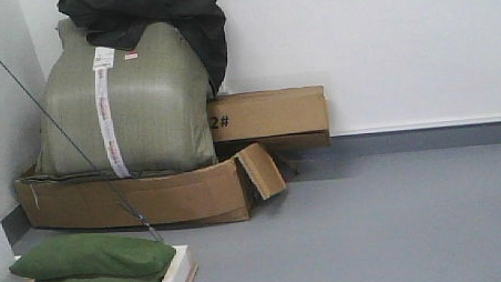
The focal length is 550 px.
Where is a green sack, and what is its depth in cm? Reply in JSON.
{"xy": [89, 253], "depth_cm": 164.1}
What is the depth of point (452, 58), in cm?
229.3
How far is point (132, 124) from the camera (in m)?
1.926
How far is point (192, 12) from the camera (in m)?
2.054
